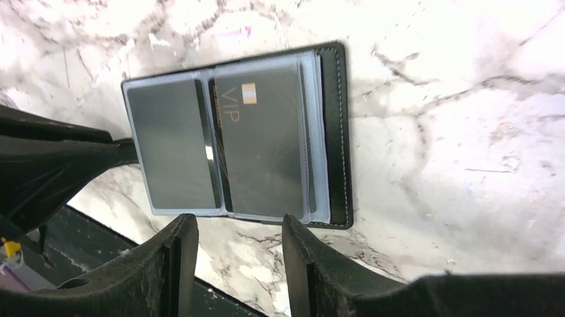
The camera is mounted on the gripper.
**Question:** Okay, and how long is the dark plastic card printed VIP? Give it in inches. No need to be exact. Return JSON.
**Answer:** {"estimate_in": 3}

